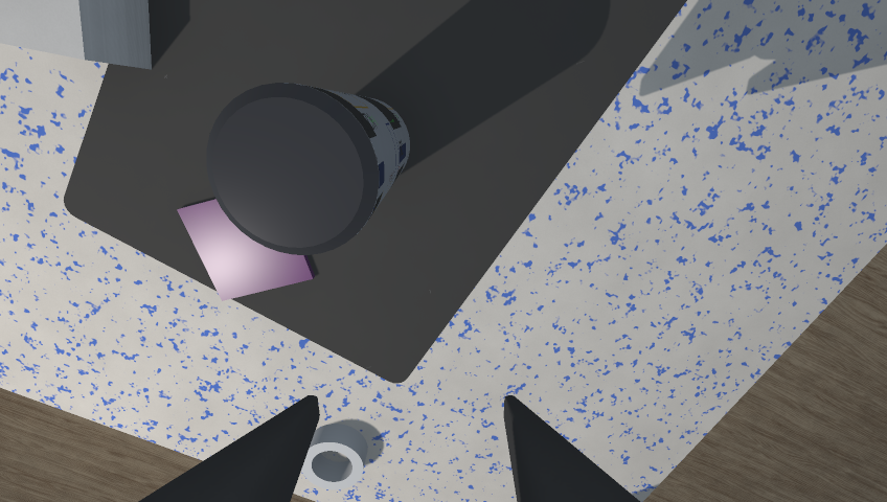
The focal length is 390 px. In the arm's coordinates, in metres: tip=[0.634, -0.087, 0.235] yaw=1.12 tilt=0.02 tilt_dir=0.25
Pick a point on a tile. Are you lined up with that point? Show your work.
Tile: at (239, 254)
Spot straight below the gripper: (430, 228)
Offset right in the picture ≈ -0.128 m
Offset up in the picture ≈ -0.015 m
Picture right, in the arm's axes = (cos(yaw), sin(yaw)) = (cos(1.12), sin(1.12)) = (0.436, 0.900)
Picture up, in the arm's axes = (-sin(yaw), cos(yaw)) = (-0.900, 0.436)
Move = offset right · picture right + offset up · picture up = -0.128 · (0.436, 0.900) + (-0.015) · (-0.900, 0.436) = (-0.042, -0.122) m
Goal = tip + move = (0.634, -0.087) + (-0.042, -0.122) = (0.592, -0.209) m
Distance to move = √((-0.042)² + (-0.122)²) = 0.129 m
Lined up (within 0.02 m)? 0.129 ≥ 0.02, so no
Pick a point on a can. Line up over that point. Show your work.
Can: at (303, 164)
Spot straight below the gripper: (430, 228)
Offset right in the picture ≈ -0.032 m
Offset up in the picture ≈ 0.059 m
Picture right, in the arm's axes = (cos(yaw), sin(yaw)) = (cos(1.12), sin(1.12)) = (0.436, 0.900)
Picture up, in the arm's axes = (-sin(yaw), cos(yaw)) = (-0.900, 0.436)
Move = offset right · picture right + offset up · picture up = -0.032 · (0.436, 0.900) + 0.059 · (-0.900, 0.436) = (-0.067, -0.003) m
Goal = tip + move = (0.634, -0.087) + (-0.067, -0.003) = (0.567, -0.090) m
Distance to move = √((-0.067)² + (-0.003)²) = 0.067 m
Lined up to begin with (within 0.02 m)? 0.067 ≥ 0.02, so no
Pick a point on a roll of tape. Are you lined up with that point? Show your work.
Roll of tape: at (334, 470)
Spot straight below the gripper: (430, 228)
Offset right in the picture ≈ -0.082 m
Offset up in the picture ≈ -0.203 m
Picture right, in the arm's axes = (cos(yaw), sin(yaw)) = (cos(1.12), sin(1.12)) = (0.436, 0.900)
Picture up, in the arm's axes = (-sin(yaw), cos(yaw)) = (-0.900, 0.436)
Move = offset right · picture right + offset up · picture up = -0.082 · (0.436, 0.900) + (-0.203) · (-0.900, 0.436) = (0.147, -0.162) m
Goal = tip + move = (0.634, -0.087) + (0.147, -0.162) = (0.781, -0.249) m
Distance to move = √(0.147² + (-0.162)²) = 0.219 m
Lined up (within 0.02 m)? 0.219 ≥ 0.02, so no
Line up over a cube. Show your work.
Cube: at (81, 29)
Spot straight below the gripper: (430, 228)
Offset right in the picture ≈ -0.159 m
Offset up in the picture ≈ 0.111 m
Picture right, in the arm's axes = (cos(yaw), sin(yaw)) = (cos(1.12), sin(1.12)) = (0.436, 0.900)
Picture up, in the arm's axes = (-sin(yaw), cos(yaw)) = (-0.900, 0.436)
Move = offset right · picture right + offset up · picture up = -0.159 · (0.436, 0.900) + 0.111 · (-0.900, 0.436) = (-0.169, -0.095) m
Goal = tip + move = (0.634, -0.087) + (-0.169, -0.095) = (0.465, -0.182) m
Distance to move = √((-0.169)² + (-0.095)²) = 0.194 m
Lined up to begin with (within 0.02 m)? 0.194 ≥ 0.02, so no
